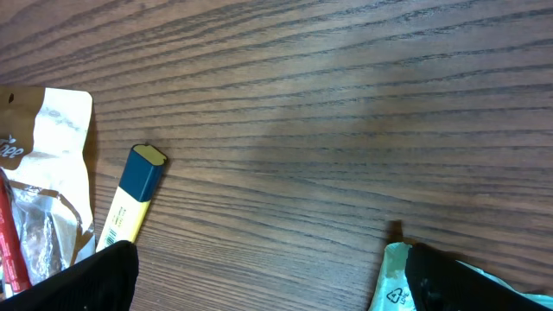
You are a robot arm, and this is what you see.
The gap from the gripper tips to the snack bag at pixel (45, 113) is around 21.3 centimetres.
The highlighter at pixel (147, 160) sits 18.1 centimetres from the camera.
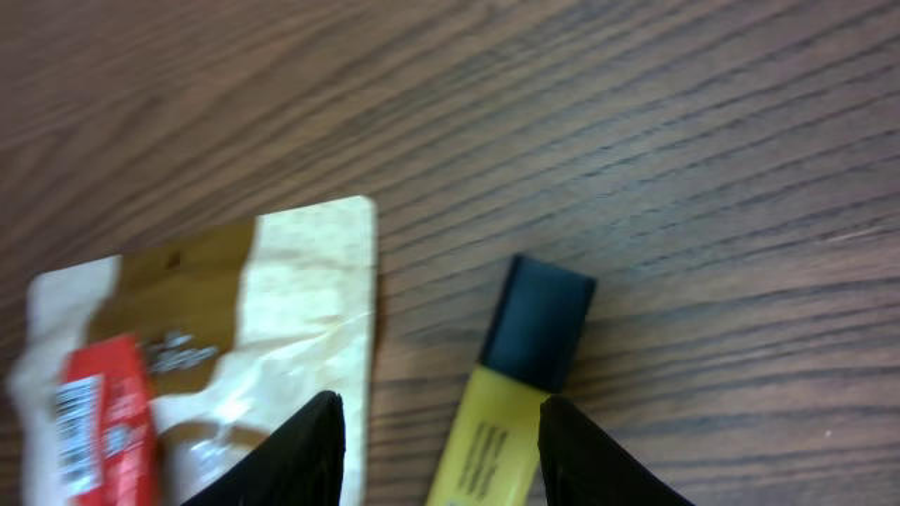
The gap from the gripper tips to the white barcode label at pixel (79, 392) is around 12.2 centimetres.
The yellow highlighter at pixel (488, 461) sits 12.3 centimetres from the camera.
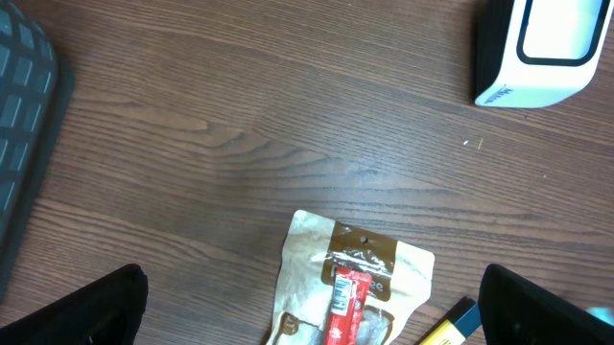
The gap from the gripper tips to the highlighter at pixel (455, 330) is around 29.2 centimetres.
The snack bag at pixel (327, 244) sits 31.8 centimetres from the camera.
